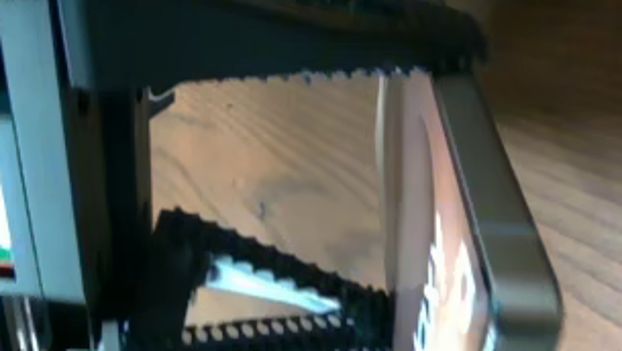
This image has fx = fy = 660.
Has the point at column 480, row 3 got more than 40 centimetres of space between it and the camera? Answer yes or no. no
Straight-line distance, the point at column 480, row 3 to the point at column 357, row 164? Roughly is fine. 10 centimetres
How much distance separates the camera from the point at column 569, row 137? Roughly is fine. 20 centimetres
Along the viewing direction, how far away is the point at column 1, row 317? Roughly is fine. 13 centimetres
